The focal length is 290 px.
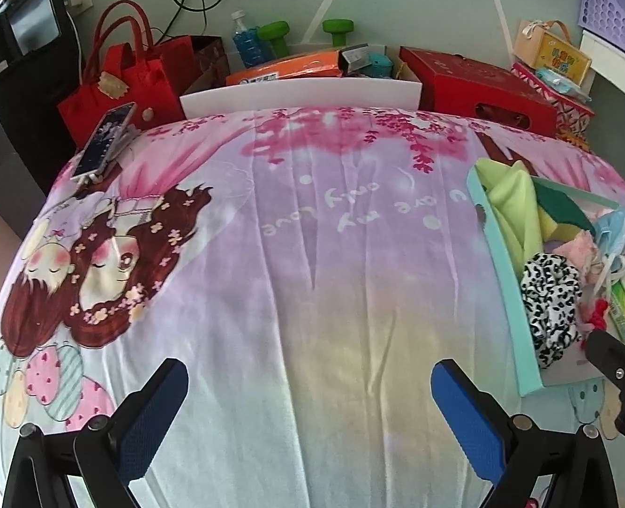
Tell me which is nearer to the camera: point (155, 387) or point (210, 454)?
point (155, 387)

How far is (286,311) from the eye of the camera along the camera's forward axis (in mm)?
208

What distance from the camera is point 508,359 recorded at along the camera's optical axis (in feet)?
0.57

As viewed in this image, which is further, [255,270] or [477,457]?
[255,270]

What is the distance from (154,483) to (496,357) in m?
0.27

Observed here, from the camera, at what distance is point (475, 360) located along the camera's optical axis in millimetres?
176

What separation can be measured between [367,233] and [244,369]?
151mm

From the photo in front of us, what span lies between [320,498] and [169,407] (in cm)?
11.8

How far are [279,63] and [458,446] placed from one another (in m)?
0.56

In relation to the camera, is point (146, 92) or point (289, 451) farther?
point (146, 92)

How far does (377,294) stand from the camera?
0.21 metres

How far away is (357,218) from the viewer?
0.26 m

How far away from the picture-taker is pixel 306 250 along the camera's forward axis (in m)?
0.24

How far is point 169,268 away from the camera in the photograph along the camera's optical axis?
235mm

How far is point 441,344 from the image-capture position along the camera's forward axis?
18.6cm

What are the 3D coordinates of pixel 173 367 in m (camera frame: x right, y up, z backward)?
(-0.052, -0.041, -0.092)

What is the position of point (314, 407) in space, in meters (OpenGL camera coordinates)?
(0.001, -0.098, -0.165)
